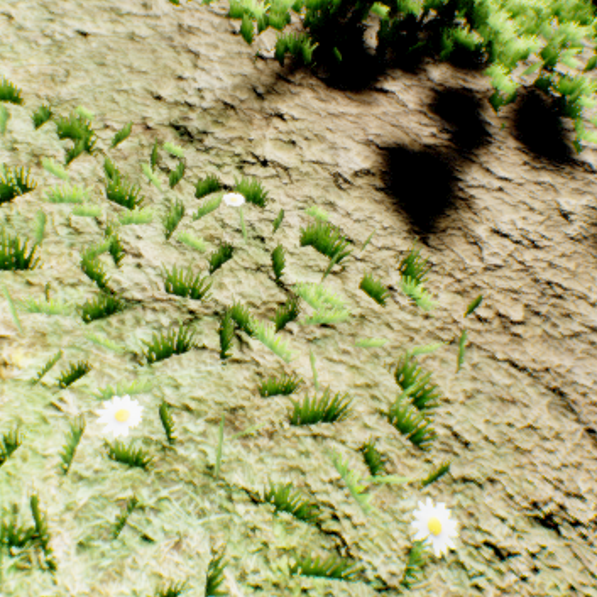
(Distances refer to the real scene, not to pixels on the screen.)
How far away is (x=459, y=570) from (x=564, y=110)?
6.27 feet

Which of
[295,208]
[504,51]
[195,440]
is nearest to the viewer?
[195,440]

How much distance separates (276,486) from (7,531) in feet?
1.42

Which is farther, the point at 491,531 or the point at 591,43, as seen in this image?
the point at 591,43

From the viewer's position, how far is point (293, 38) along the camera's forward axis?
6.99 ft

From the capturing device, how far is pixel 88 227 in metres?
1.24

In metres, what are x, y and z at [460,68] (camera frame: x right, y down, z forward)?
(0.69, -1.00, 2.30)

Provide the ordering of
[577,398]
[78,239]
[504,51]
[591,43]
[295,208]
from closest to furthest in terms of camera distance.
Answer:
[78,239] → [577,398] → [295,208] → [504,51] → [591,43]

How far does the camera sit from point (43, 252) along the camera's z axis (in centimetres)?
116

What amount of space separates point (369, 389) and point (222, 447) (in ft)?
1.11

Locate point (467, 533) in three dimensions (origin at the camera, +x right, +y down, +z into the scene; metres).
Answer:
(0.28, 0.39, 1.04)

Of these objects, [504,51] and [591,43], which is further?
[591,43]

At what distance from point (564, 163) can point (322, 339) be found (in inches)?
53.3

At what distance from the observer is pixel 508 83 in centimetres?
223

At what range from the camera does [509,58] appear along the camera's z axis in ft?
7.37

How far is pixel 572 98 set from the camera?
231 centimetres

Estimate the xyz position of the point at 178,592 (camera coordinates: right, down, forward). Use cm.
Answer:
(-18, 43, 86)

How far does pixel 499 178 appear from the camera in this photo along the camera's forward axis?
1.88 metres

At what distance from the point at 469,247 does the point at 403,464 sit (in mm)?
751

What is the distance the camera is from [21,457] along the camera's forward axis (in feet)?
2.99

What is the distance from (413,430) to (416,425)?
0.06m

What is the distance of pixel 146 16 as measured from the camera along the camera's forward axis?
77.7 inches
